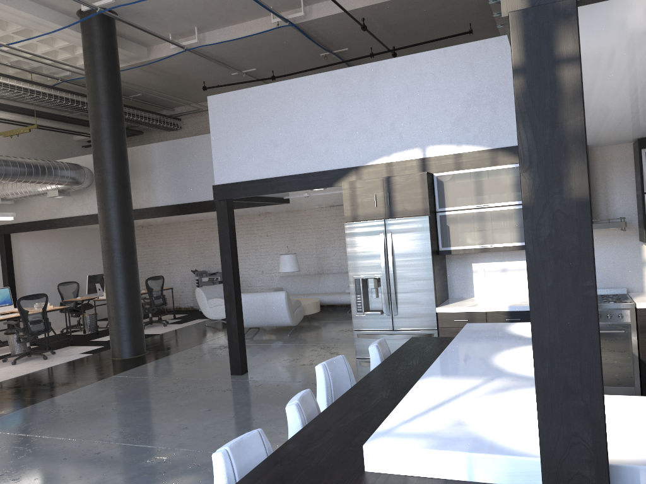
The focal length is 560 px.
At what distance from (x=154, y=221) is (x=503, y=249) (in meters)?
9.39

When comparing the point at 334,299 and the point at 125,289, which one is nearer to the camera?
the point at 125,289

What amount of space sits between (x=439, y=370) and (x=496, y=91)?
3.80 m

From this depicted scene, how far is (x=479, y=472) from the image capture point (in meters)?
1.73

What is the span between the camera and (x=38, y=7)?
827 centimetres

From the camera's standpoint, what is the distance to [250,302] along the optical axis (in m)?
9.41

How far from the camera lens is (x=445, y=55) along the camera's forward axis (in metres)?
5.79

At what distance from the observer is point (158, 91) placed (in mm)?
11411

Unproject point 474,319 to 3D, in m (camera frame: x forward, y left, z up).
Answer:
(5.19, -1.40, -0.64)

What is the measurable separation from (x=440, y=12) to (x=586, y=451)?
30.1 feet

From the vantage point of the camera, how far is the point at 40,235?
12.6 metres

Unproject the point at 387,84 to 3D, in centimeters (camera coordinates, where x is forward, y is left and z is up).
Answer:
(604, -70, 180)

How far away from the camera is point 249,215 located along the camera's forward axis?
1356 cm

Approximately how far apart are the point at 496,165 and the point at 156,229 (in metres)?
10.9

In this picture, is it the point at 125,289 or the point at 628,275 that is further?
the point at 125,289

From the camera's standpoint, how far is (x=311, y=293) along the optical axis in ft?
39.6

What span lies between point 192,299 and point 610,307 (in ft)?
36.9

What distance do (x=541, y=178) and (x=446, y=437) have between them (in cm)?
95

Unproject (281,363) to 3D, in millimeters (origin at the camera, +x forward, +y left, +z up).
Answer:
(7434, 549, -1507)

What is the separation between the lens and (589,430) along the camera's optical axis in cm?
139

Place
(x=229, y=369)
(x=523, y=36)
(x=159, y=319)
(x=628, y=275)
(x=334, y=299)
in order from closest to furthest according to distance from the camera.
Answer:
(x=523, y=36), (x=628, y=275), (x=229, y=369), (x=334, y=299), (x=159, y=319)

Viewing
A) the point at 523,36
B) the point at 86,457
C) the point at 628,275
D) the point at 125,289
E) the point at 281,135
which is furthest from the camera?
the point at 125,289

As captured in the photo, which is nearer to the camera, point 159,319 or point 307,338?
point 307,338
